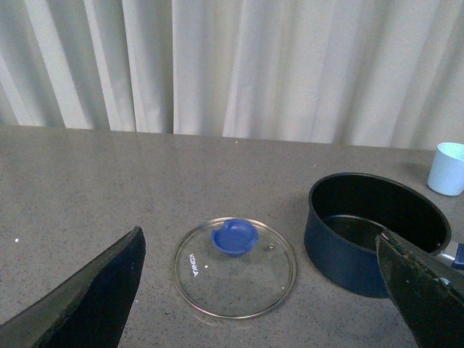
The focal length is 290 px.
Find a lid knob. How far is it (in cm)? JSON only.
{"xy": [235, 238], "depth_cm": 37.5}
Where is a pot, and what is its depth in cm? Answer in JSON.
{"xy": [353, 206], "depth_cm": 46.9}
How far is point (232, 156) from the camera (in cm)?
66.6
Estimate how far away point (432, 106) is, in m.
0.681
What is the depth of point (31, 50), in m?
0.702
